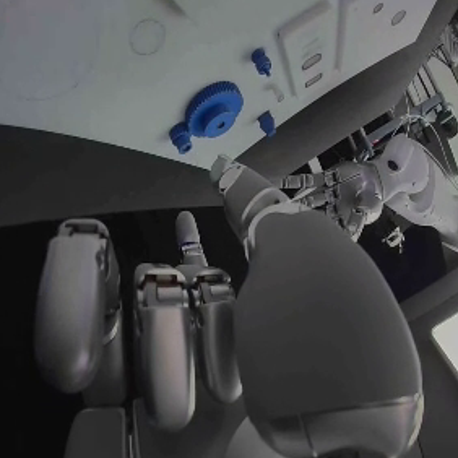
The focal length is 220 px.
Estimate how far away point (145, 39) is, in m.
0.104
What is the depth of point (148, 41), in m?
0.107
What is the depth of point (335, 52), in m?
0.201
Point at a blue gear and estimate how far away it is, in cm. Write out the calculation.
Pixel: (213, 112)
Endpoints: (192, 133), (236, 88)
Size in pixels = sqrt((236 - 192)**2 + (133 - 88)**2) = 63 px
Physical size ~ 5.7 cm
Distance = focal length * physical size / size in pixels = 220 * 5.7 / 63 = 19.9 cm
